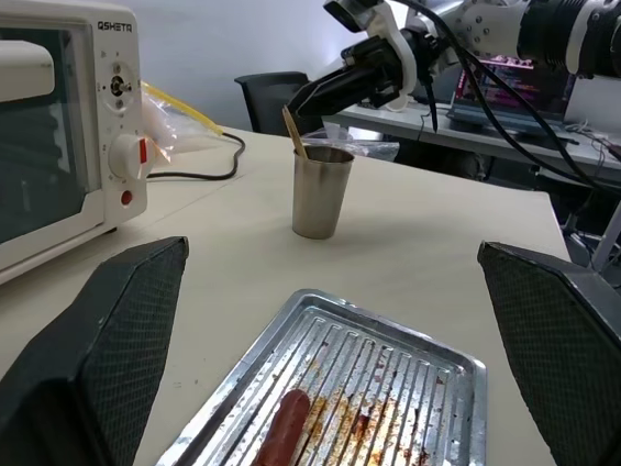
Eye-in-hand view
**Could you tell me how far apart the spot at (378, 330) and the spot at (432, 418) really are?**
Around 7.6 cm

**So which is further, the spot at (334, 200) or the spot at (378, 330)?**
The spot at (334, 200)

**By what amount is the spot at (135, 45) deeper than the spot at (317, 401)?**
Around 8.6 cm

